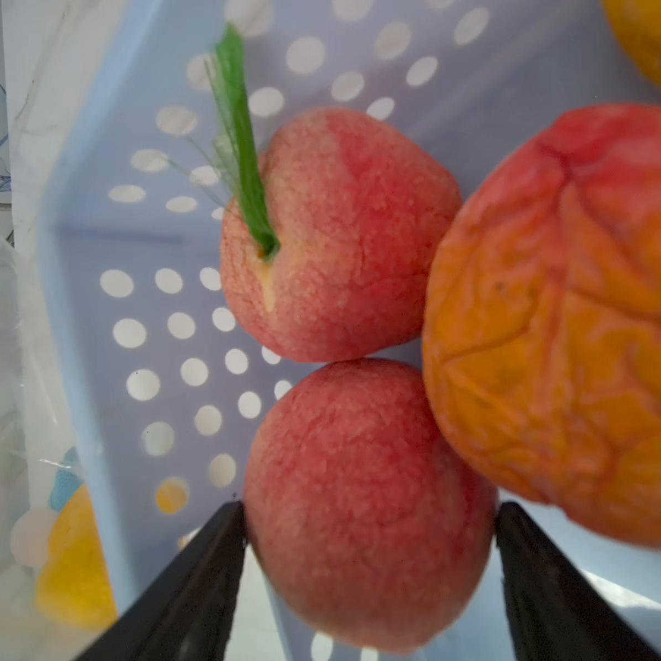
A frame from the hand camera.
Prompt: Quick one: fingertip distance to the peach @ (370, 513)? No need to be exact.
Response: 0.03 metres

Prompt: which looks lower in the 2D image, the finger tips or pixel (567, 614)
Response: pixel (567, 614)

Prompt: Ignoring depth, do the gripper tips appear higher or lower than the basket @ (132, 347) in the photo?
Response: lower

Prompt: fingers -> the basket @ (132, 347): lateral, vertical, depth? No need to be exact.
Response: 0.07 metres to the left, 0.03 metres up and 0.03 metres forward

